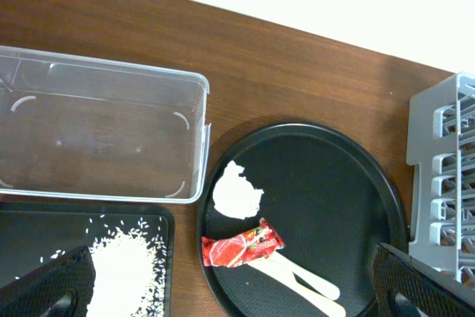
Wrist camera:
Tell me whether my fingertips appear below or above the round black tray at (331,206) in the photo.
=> The fingertips appear below the round black tray at (331,206) in the photo.
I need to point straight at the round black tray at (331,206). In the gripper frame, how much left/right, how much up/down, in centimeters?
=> The gripper should go 16.5 cm to the right and 22.4 cm down.
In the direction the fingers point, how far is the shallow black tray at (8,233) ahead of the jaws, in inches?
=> Estimated 9.1 in.
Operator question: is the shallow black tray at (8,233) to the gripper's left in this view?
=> Yes.
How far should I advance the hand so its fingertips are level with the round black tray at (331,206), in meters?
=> 0.344 m along the approach axis.
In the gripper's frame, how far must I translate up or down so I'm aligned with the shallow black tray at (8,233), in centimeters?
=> Move 19.1 cm down.
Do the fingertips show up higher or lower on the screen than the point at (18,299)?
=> The fingertips are higher in the shot.
